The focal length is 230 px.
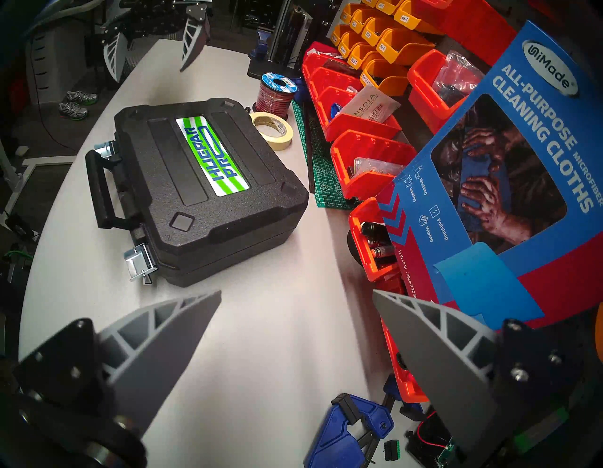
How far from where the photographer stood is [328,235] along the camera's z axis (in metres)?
0.44

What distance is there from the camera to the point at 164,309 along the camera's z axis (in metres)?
0.08

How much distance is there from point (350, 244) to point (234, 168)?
0.26 metres

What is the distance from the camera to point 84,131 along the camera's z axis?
1330mm

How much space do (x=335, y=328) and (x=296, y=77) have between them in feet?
2.62

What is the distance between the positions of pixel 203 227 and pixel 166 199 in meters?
0.05

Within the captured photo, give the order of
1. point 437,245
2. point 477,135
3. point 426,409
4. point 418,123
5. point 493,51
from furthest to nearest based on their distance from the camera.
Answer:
1. point 418,123
2. point 426,409
3. point 493,51
4. point 437,245
5. point 477,135

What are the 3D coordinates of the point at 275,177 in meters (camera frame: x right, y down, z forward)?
(-0.031, -0.075, 0.316)

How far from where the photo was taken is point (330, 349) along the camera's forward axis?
1.073 ft

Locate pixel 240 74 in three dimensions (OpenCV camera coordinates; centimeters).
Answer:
(-17.8, -49.1, 66.5)

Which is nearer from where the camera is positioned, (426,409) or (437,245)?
(437,245)

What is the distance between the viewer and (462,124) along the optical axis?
0.17 m

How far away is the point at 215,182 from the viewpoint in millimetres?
274

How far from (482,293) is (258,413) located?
0.28 meters

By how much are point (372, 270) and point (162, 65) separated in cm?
76.3

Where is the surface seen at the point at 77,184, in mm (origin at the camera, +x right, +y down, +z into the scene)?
(-363, -78, 316)

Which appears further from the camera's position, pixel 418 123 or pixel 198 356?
pixel 418 123

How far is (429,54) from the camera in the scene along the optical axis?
243 mm

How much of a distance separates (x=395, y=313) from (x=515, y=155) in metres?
0.14

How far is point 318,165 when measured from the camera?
1.785 feet

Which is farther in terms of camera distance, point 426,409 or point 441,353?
point 426,409

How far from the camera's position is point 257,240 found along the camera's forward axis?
0.31 meters

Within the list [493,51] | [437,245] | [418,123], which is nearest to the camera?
[437,245]
